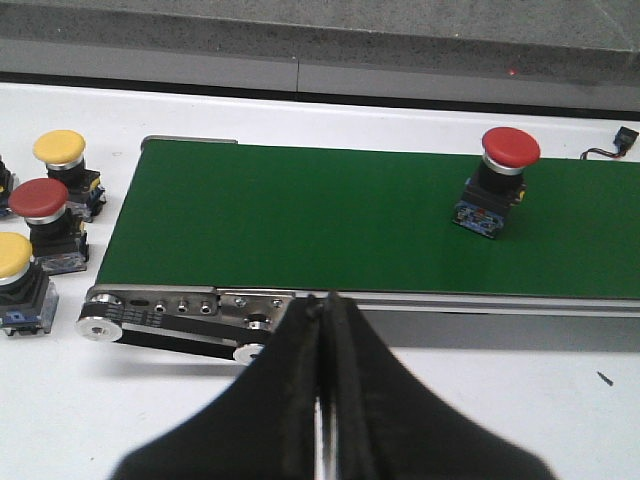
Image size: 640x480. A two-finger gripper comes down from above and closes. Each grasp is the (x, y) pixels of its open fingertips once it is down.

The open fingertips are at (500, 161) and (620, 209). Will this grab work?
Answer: No

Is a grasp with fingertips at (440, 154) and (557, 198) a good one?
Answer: Yes

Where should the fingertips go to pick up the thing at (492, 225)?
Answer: [[456, 161], [538, 193]]

